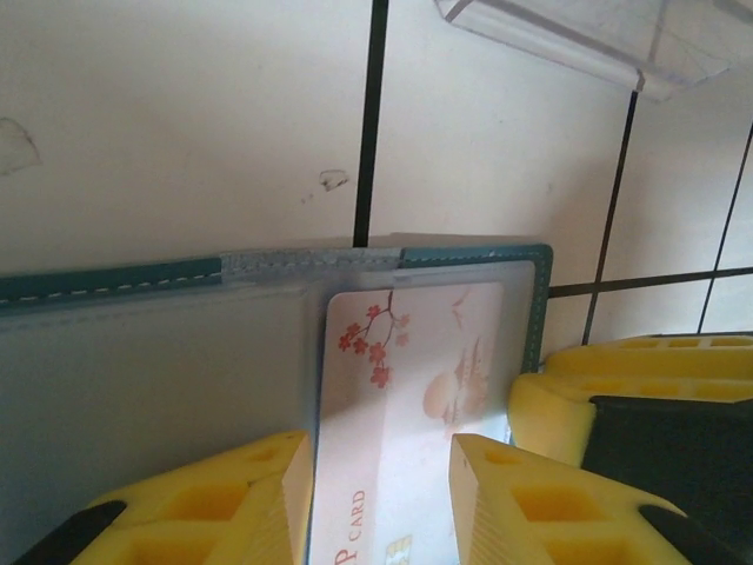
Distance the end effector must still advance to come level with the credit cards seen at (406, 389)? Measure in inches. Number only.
1.1
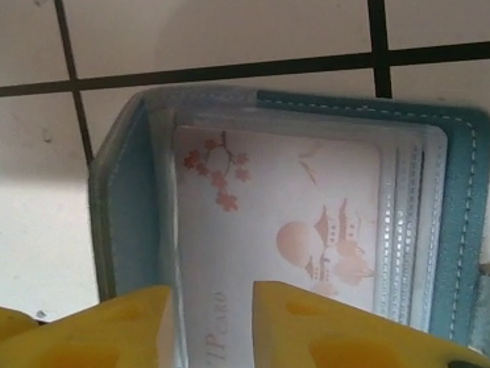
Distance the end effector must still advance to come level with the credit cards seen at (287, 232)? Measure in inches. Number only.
1.7
